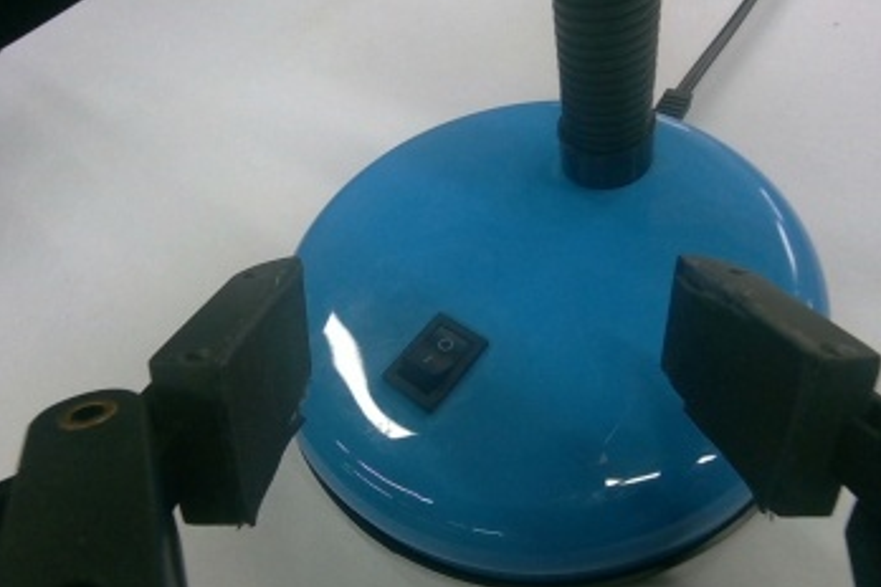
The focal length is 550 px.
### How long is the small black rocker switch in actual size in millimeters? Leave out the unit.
21

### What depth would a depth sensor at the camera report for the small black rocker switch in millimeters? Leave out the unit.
126

